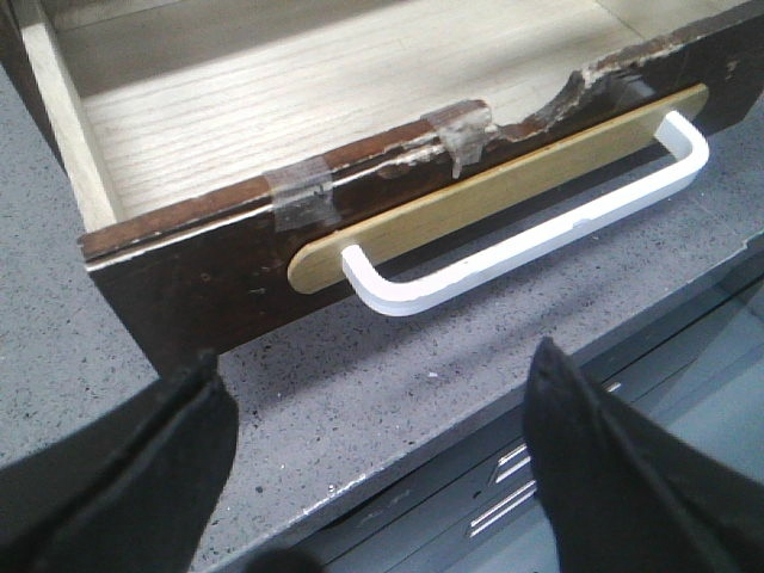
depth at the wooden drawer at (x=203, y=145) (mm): 289
